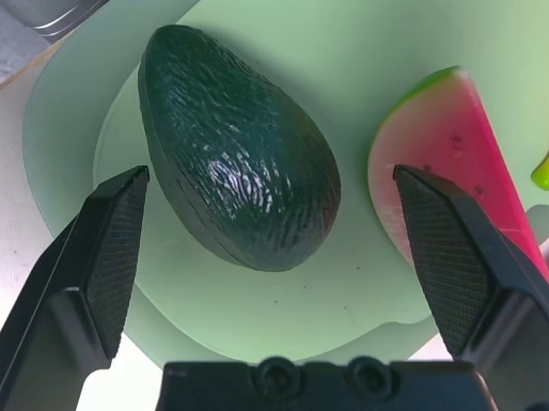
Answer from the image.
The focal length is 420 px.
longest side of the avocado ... 9 cm
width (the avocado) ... 6 cm
